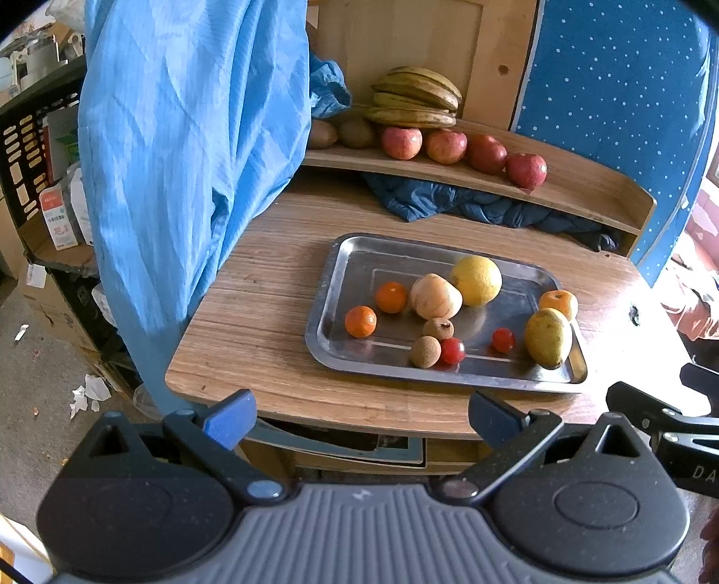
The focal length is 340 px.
1. Estimate depth: the spot at pixel (483, 192).
A: 0.138 metres
B: 0.258 metres
C: 0.481 metres
C
2. What's the camera depth reading for the spot at pixel (386, 352)?
A: 0.310 metres
B: 0.538 metres
C: 0.935 metres
D: 0.179 metres
A
3. Tell me the distance from the viewpoint to the spot at pixel (398, 58).
A: 0.721 metres
B: 0.432 metres
B
4. the depth at the spot at pixel (190, 299)?
A: 0.326 metres
B: 0.180 metres
C: 0.100 metres
D: 0.589 metres
A
5. Give me the range from the camera to the spot at pixel (240, 375).
A: 0.155 metres
B: 0.274 metres
C: 0.050 metres
D: 0.088 metres
B
6. How far does the spot at pixel (398, 58) sit from the spot at pixel (483, 192)?
A: 0.541 metres
B: 0.271 metres
C: 0.136 metres
B
7. Roughly how far is the spot at pixel (190, 299) from the spot at pixel (240, 375) in the actual scene?
A: 0.117 metres
B: 0.031 metres
C: 0.060 metres
D: 0.229 metres
A
8. What is the distance between the camera and the spot at pixel (366, 89)?
A: 1.153 metres
B: 1.805 metres
C: 0.736 metres
D: 0.470 metres
D
